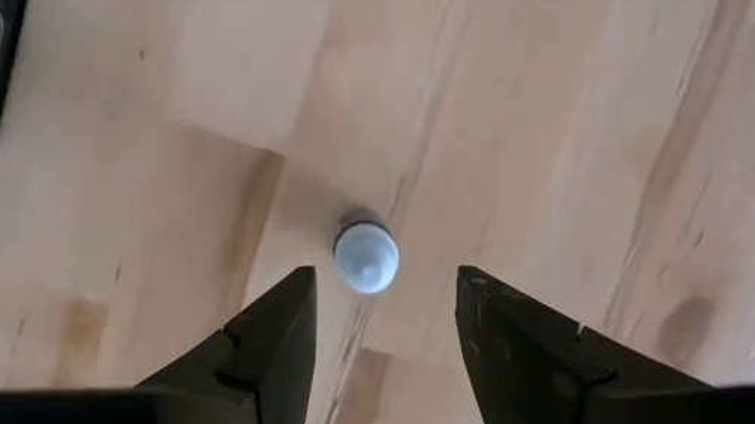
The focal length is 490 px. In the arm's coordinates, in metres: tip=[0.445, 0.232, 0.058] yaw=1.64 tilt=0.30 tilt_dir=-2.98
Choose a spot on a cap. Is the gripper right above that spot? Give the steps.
Cap: pixel (367, 255)
Where the gripper would land: (386, 265)
Offset right in the image ≈ -0.005 m
Offset up in the image ≈ 0.002 m
Image right, in the arm's axes = (cos(yaw), sin(yaw)) = (cos(1.64), sin(1.64)) = (-0.069, 0.998)
Image up, in the arm's axes = (-sin(yaw), cos(yaw)) = (-0.998, -0.069)
Move = offset right × image right + offset up × image up = -0.005 × (-0.069, 0.998) + 0.002 × (-0.998, -0.069) = (-0.002, -0.005) m
Goal = tip + move = (0.445, 0.232) + (-0.002, -0.005) = (0.443, 0.227) m
Length of the move = √((-0.002)² + (-0.005)²) = 0.005 m
Lined up (within 0.02 m)? 0.005 < 0.02, so yes
